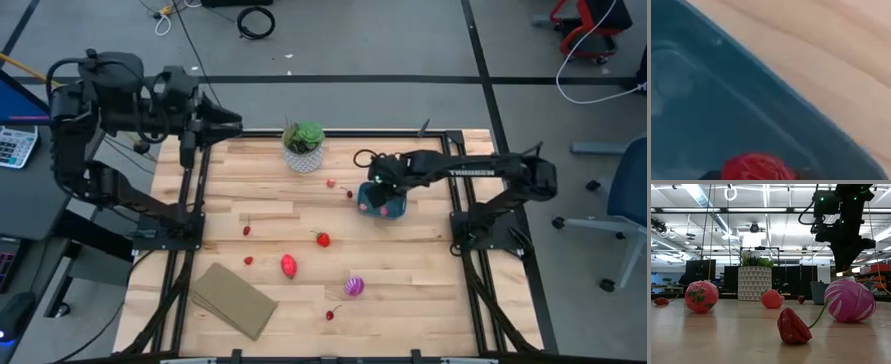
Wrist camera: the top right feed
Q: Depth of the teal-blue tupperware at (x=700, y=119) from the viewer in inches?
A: ~7.6 inches.
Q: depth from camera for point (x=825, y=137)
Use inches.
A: ~6.9 inches.
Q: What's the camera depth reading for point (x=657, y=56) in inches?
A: ~7.5 inches.
